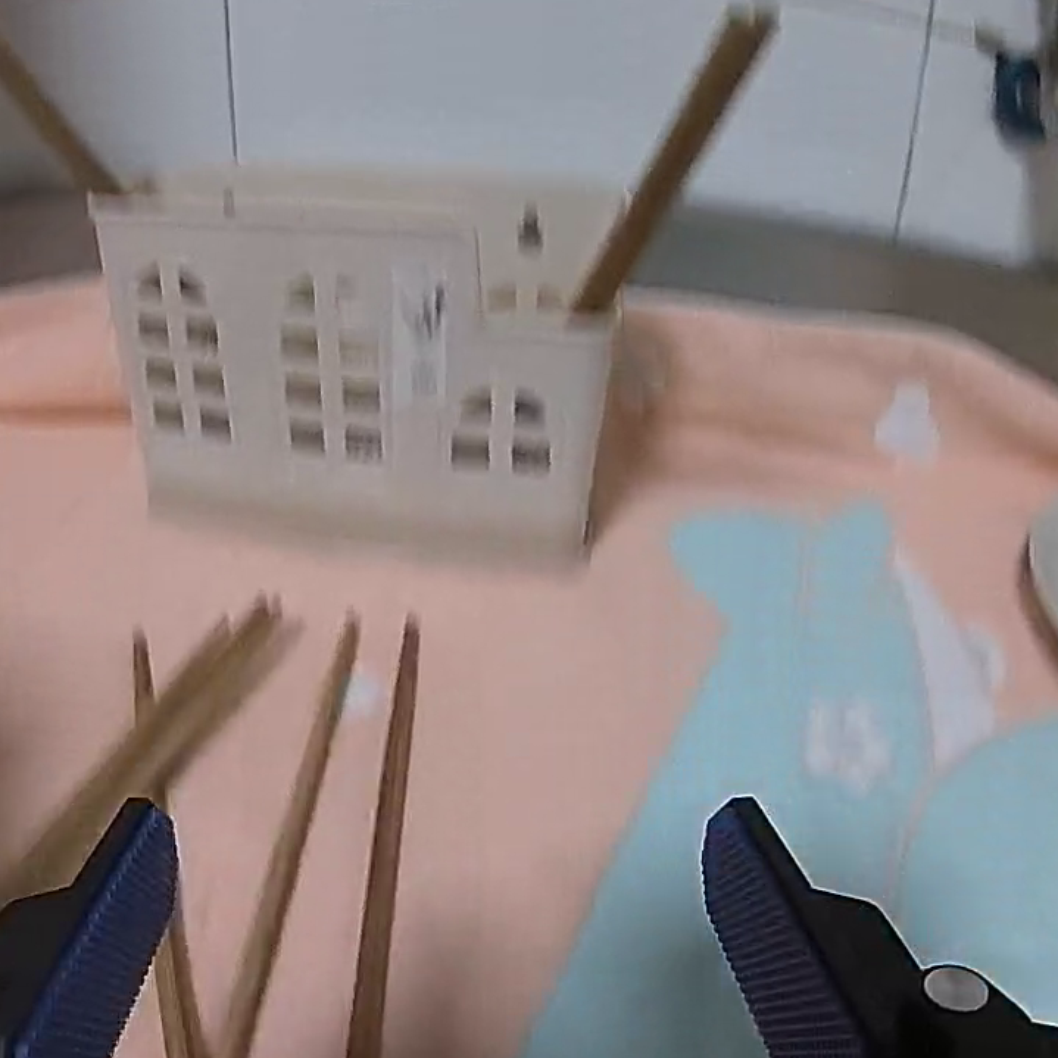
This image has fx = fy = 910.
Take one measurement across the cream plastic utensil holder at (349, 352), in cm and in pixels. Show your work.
Real size ≈ 14.4 cm
Opposite edges: (340, 534), (358, 174)
Apparent size = √((358 - 340)² + (534 - 174)²) = 360 px
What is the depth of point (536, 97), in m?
0.375
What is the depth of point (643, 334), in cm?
40.6
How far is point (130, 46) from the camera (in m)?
0.381
